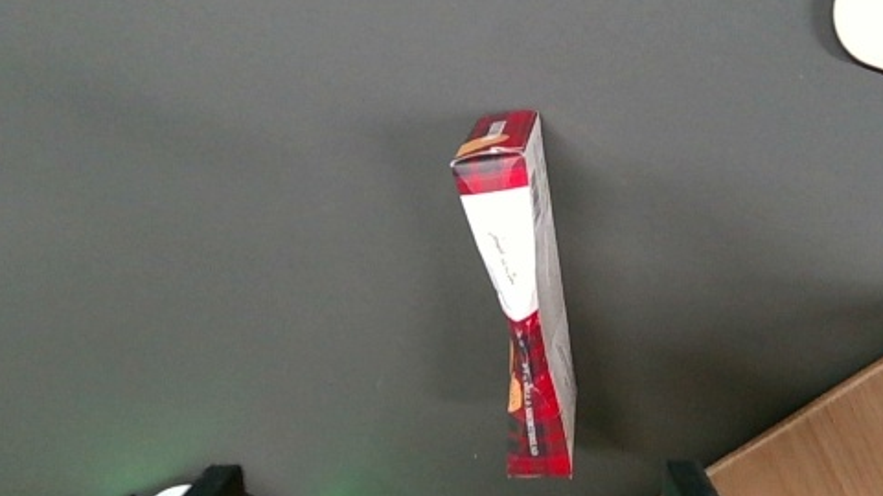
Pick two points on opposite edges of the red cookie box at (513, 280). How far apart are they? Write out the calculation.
True span ≈ 22.2 cm
Endpoints: (492, 117), (540, 476)
Apparent span = √((540 - 492)² + (476 - 117)²) = 362 px
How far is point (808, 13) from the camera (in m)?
0.41
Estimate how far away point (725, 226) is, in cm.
46.9
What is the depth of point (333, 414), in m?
0.58
